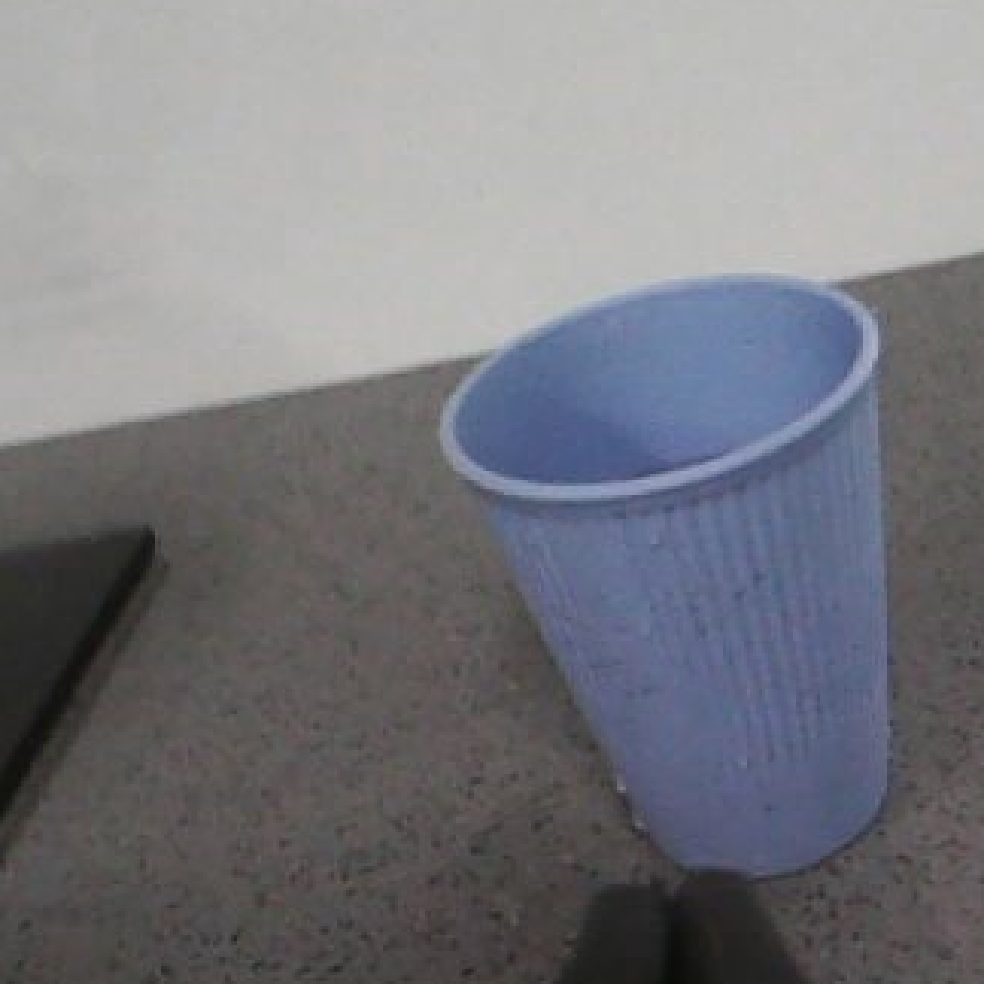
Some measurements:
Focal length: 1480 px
depth of the pale blue cup @ (690, 572)
A. 9.9 inches B. 14.1 inches C. 6.9 inches
A.
I'd like to know the width of the pale blue cup @ (690, 572).
A. 5.8 inches B. 1.3 inches C. 2.7 inches
C.
Give an estimate of the overall length of the pale blue cup @ (690, 572).
A. 1.3 inches B. 4.6 inches C. 8.6 inches D. 2.5 inches
B.
